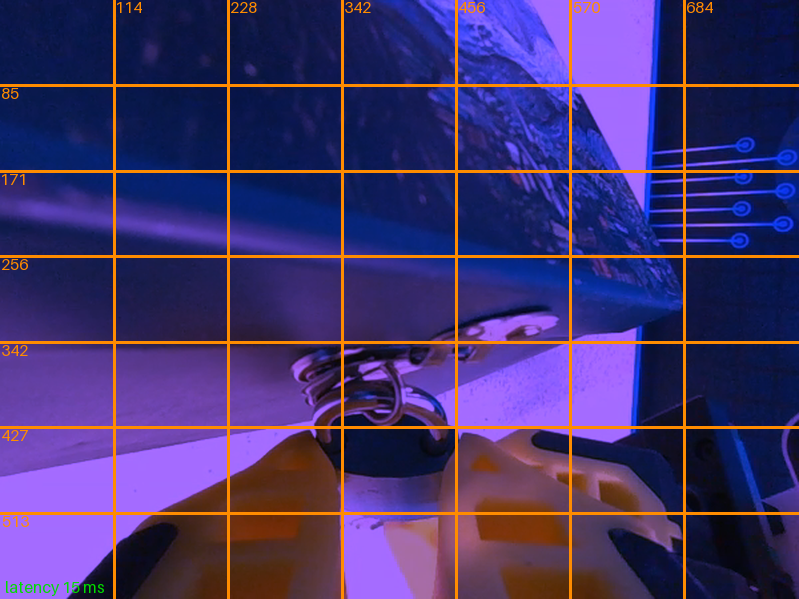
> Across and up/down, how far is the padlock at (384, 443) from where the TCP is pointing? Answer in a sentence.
Slide 1 millimeter to the left and 10 millimeters up.
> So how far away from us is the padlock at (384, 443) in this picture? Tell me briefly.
85 millimeters or so.
